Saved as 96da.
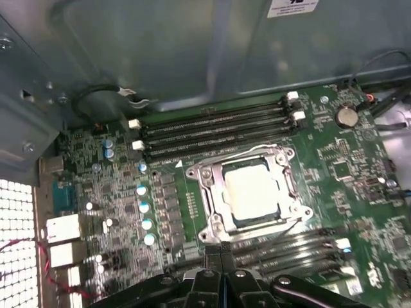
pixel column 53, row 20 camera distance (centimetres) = 12.7
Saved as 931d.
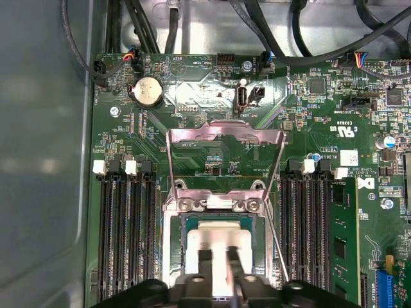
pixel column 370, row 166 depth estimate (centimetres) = 18.3
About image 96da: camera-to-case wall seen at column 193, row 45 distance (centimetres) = 16.7
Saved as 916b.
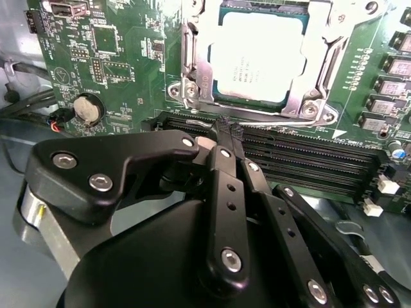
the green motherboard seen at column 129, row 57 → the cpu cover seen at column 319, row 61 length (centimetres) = 11.0
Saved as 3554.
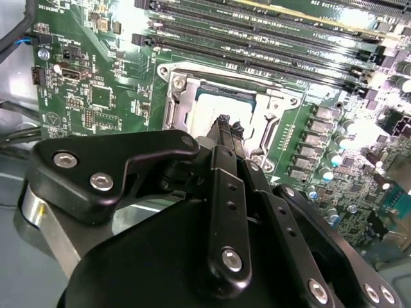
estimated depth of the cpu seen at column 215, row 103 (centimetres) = 17.9
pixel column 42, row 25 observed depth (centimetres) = 17.3
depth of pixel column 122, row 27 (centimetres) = 16.9
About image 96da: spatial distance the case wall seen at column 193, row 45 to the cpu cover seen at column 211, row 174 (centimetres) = 10.7
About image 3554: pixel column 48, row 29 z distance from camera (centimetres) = 17.4
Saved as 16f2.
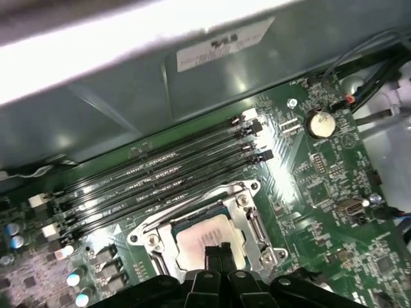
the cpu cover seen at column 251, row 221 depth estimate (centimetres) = 18.3
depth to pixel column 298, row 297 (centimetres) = 9.5
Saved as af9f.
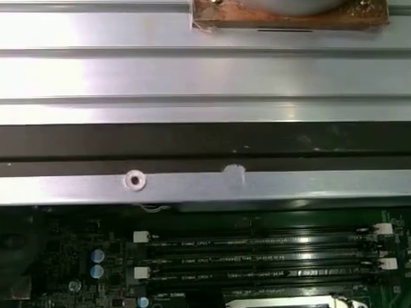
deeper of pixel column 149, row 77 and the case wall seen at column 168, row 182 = pixel column 149, row 77
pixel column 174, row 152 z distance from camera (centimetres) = 8.3
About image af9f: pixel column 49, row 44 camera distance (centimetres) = 26.8
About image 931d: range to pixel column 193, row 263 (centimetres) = 16.6
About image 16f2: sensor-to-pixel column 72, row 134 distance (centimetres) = 11.5
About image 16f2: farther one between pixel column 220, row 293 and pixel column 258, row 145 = pixel column 258, row 145
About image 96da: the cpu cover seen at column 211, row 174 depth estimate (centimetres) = 22.4
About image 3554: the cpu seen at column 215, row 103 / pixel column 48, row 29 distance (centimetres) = 12.6
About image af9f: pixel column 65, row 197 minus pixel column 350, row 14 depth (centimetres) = -21.5
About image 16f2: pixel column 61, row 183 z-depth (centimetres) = 17.4
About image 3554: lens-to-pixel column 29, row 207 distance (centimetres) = 7.3
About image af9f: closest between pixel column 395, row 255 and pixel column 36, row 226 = pixel column 36, row 226
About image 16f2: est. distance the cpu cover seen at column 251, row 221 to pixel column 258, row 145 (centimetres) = 5.5
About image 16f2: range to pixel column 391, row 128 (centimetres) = 22.0
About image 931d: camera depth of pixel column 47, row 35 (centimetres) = 13.2
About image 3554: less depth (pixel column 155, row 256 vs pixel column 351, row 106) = pixel column 155, row 256
